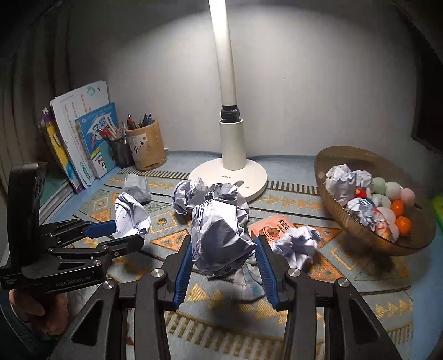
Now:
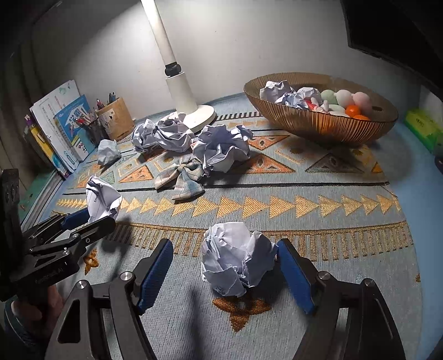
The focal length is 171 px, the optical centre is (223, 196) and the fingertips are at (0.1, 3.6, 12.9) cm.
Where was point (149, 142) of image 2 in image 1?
[194, 203]
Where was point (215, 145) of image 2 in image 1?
[290, 254]
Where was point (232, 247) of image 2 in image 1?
out of view
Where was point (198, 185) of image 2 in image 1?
[261, 288]
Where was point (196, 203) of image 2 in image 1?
[258, 306]
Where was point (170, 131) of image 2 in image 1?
[227, 204]
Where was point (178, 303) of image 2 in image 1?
out of view
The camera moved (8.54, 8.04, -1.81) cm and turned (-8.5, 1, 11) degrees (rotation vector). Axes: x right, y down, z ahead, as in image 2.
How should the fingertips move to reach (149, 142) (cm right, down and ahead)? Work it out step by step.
Same point in image 1: (194, 203)
Lens distortion: too large to triangulate
Estimated depth ≈ 26.9 cm
Right of the camera ≈ -13.0 cm
Down from the camera ≈ -9.5 cm
Offset = (right, down, depth) − fingertips = (-13.0, -9.5, 26.9) − (0.1, 3.6, 12.9) = (-13.1, -13.1, 14.0) cm
Between the fingers? no
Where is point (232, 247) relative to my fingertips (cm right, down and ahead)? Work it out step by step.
Same point in image 1: out of view, so can't triangulate
Estimated depth ≈ 10.6 cm
Right of the camera = (x − centre x) × depth ÷ focal length = (232 − 223) × 10.6 ÷ 171 = 0.6 cm
Down from the camera = (y − centre y) × depth ÷ focal length = (247 − 196) × 10.6 ÷ 171 = 3.2 cm
Offset = (right, down, depth) − fingertips = (0.6, 3.2, 10.6) − (0.1, 3.6, 12.9) = (0.5, -0.4, -2.3) cm
Between the fingers? yes
